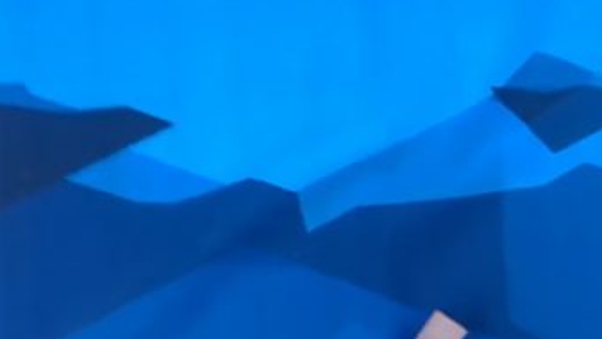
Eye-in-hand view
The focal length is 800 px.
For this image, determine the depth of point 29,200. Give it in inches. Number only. 18.5
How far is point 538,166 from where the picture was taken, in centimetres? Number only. 43.1
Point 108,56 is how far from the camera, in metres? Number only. 0.473
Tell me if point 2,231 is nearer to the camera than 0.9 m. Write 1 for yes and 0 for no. 1
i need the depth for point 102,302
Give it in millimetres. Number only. 456
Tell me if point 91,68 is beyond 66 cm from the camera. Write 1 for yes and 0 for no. 0
